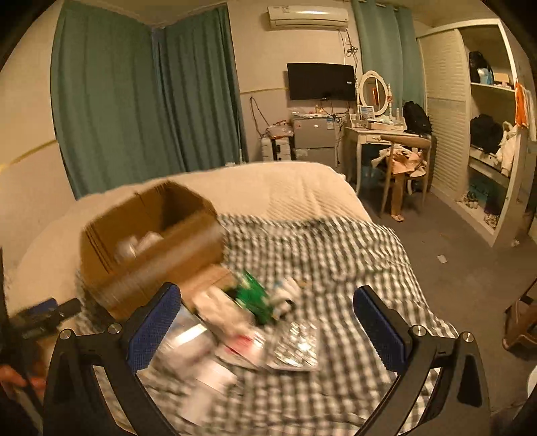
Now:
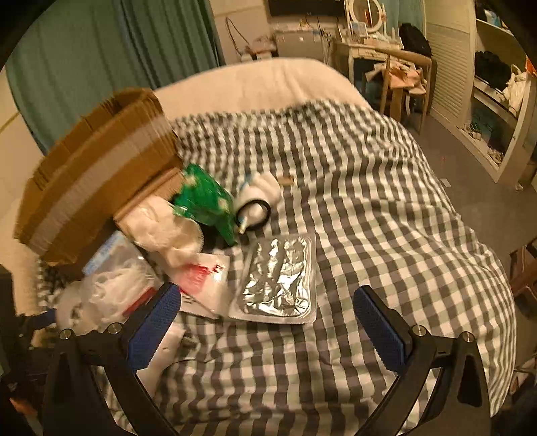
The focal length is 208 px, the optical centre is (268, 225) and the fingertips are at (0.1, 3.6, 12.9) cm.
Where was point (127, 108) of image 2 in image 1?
[194, 215]
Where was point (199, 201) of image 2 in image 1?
[251, 299]
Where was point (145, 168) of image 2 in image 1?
[200, 260]
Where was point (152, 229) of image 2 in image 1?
[218, 311]
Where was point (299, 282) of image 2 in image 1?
[309, 347]
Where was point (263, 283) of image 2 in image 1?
[287, 347]
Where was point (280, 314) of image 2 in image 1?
[298, 365]
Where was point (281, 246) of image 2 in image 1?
[297, 326]
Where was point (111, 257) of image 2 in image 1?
[179, 324]
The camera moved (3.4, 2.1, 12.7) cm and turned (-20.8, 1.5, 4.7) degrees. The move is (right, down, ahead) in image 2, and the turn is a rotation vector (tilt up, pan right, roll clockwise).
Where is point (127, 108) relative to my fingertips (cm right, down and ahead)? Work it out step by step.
Match in image 1: (194, 215)
Lens distortion: too large to triangulate
Depth ≈ 18.0 cm
Right of the camera ≈ -17.3 cm
Down from the camera ≈ -14.4 cm
From the fingertips = (right, down, depth) - fingertips = (-17.3, -14.4, 18.0) - (0.1, 3.6, 12.9) = (-17.4, -18.0, 5.1) cm
Between the fingers? no
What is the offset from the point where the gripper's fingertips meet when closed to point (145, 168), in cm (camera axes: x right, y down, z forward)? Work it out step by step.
Match in image 1: (200, 260)
Lens distortion: too large to triangulate
Depth ≈ 24.4 cm
Right of the camera ≈ -17.1 cm
Down from the camera ≈ -7.9 cm
From the fingertips = (right, down, depth) - fingertips = (-17.1, -7.9, 24.4) - (0.1, 3.6, 12.9) = (-17.2, -11.5, 11.5) cm
Between the fingers? no
